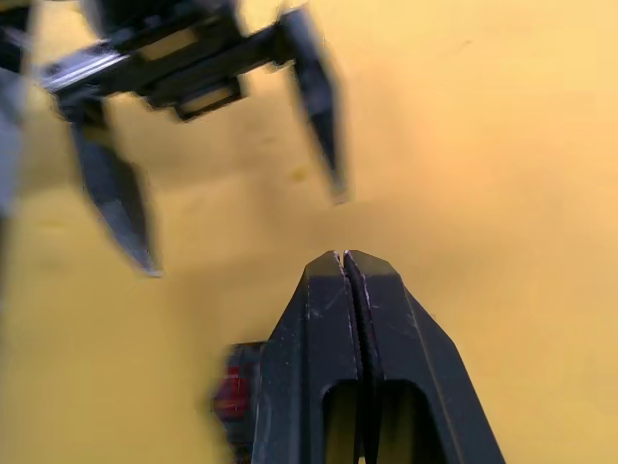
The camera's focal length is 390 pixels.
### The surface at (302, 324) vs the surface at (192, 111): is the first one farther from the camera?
Nope.

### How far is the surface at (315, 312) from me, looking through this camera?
Measured from the camera, the surface at (315, 312) is 68 mm away.

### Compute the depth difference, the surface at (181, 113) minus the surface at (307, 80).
From the viewpoint, the surface at (181, 113) is farther than the surface at (307, 80) by approximately 32 mm.

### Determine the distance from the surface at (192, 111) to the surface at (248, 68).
The distance separating the surface at (192, 111) and the surface at (248, 68) is roughly 33 mm.

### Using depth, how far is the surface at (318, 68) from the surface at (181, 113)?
The vector from the surface at (318, 68) to the surface at (181, 113) has a length of 71 mm.

